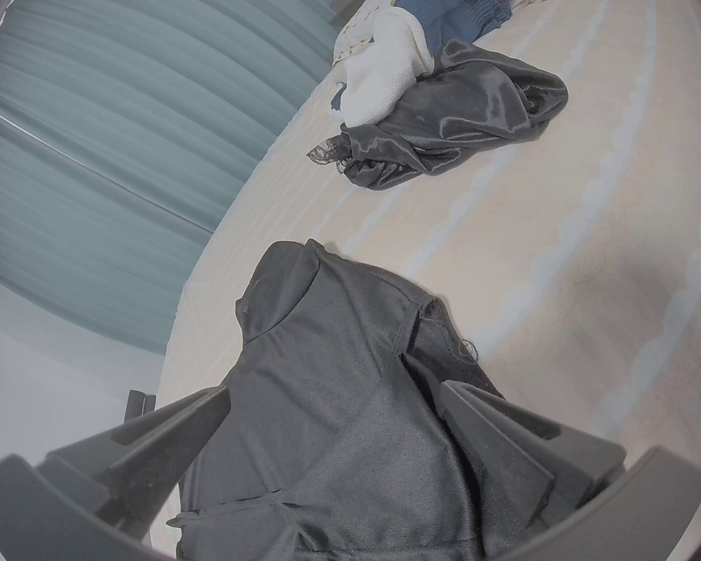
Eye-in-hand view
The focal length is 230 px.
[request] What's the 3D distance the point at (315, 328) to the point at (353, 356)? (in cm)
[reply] 5.8 centimetres
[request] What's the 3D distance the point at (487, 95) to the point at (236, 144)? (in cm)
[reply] 140.8 centimetres
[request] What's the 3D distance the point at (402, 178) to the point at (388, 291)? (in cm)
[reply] 12.2 centimetres
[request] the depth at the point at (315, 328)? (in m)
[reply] 0.222 metres
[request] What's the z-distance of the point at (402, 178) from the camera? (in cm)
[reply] 22.1 centimetres
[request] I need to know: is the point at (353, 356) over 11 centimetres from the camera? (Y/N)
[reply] Y
